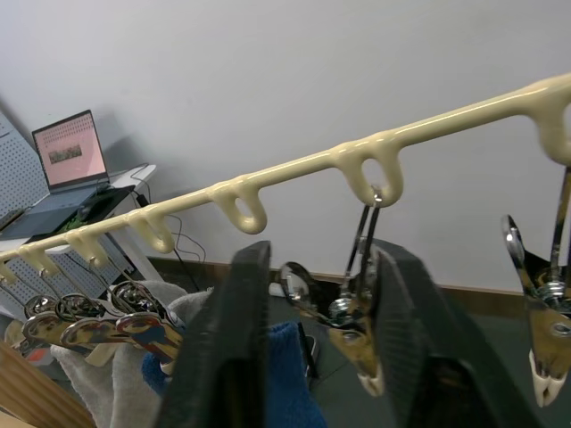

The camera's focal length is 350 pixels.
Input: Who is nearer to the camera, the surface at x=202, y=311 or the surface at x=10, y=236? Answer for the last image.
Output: the surface at x=202, y=311
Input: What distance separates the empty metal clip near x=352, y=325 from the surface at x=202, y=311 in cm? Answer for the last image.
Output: approximately 4.6 centimeters
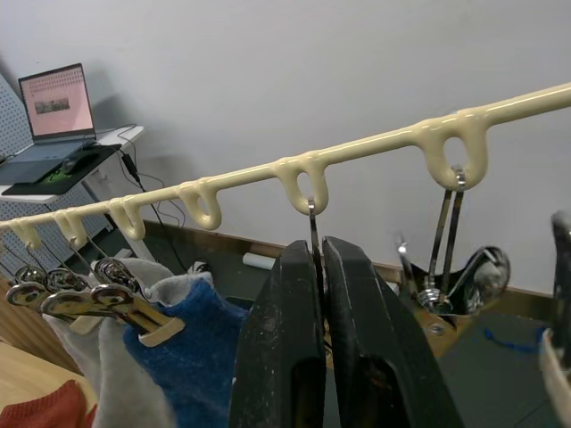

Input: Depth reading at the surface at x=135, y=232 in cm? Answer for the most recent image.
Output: approximately 14.4 centimeters
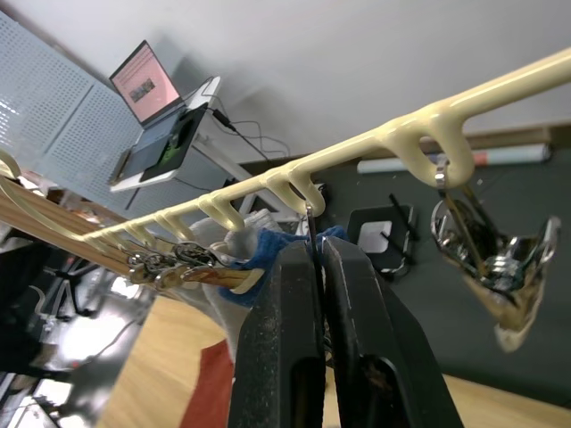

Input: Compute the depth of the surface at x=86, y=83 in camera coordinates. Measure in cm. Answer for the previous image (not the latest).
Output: approximately 111.4 centimeters
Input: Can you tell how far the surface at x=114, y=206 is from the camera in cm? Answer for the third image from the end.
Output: approximately 95.1 centimeters
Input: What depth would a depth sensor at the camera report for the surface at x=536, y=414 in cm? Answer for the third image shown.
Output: approximately 23.0 centimeters
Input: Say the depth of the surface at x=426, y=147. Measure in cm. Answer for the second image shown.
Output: approximately 10.0 centimeters
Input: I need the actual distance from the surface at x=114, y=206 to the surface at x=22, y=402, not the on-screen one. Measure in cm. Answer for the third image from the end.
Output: approximately 61.4 centimeters
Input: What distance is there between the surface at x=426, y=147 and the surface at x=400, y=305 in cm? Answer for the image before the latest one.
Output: approximately 5.1 centimeters
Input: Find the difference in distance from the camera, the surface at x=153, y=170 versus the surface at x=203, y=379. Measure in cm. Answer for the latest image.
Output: approximately 67.1 centimeters
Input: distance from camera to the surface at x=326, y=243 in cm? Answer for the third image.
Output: approximately 9.3 centimeters
